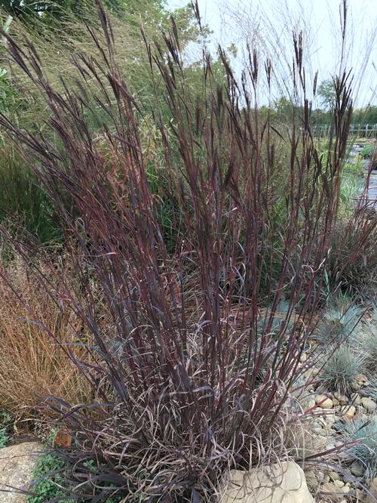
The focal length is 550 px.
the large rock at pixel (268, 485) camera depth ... 1.97 m
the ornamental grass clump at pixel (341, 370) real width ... 0.23 m
